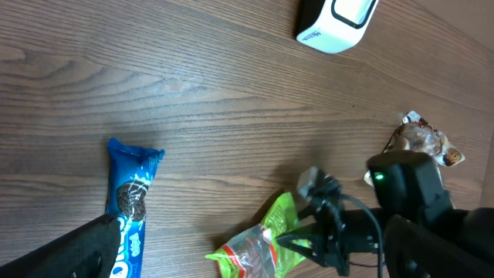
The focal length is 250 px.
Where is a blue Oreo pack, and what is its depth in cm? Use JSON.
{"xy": [136, 161], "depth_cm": 27.3}
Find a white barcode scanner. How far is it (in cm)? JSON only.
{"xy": [333, 19], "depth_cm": 34.0}
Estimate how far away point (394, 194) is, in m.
0.297
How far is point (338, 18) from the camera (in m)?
0.342
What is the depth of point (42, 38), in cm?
24.7
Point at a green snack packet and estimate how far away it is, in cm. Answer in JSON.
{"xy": [251, 257], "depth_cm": 36.4}
